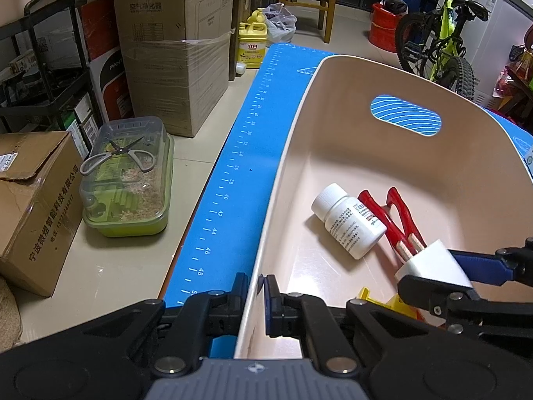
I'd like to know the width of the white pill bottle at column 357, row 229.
3.5 centimeters
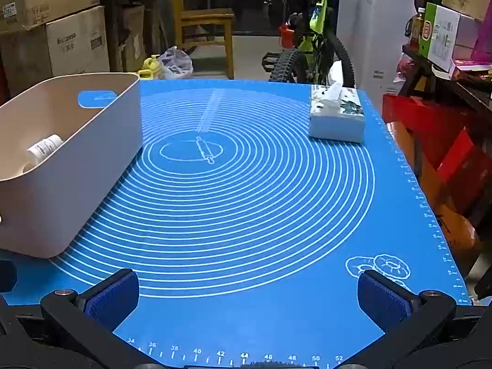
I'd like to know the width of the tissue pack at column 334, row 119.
8.7 centimeters
